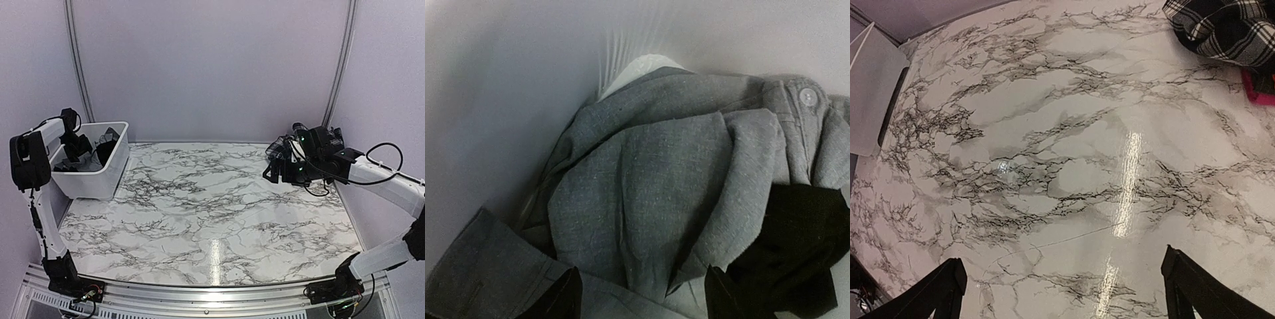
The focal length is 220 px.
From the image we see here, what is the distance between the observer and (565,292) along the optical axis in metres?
0.072

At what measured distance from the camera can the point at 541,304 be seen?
0.061m

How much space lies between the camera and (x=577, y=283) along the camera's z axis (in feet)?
0.284

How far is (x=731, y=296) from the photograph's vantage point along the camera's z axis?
0.065m

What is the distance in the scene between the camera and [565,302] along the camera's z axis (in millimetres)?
70

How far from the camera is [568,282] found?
78 mm

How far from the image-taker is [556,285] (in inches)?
2.91
